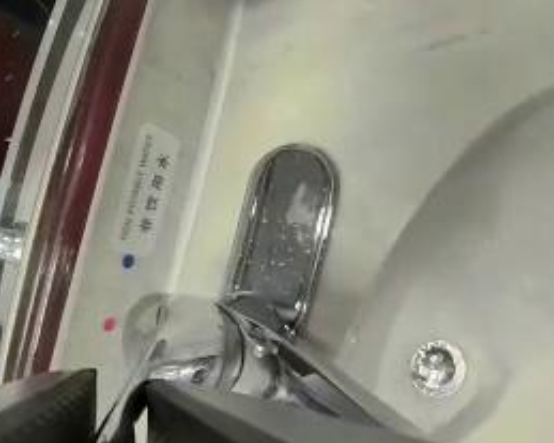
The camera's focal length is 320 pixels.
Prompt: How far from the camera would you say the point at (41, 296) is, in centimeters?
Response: Its depth is about 16.6 cm.

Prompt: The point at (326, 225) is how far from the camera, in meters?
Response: About 0.229 m.

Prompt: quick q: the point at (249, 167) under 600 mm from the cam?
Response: Yep

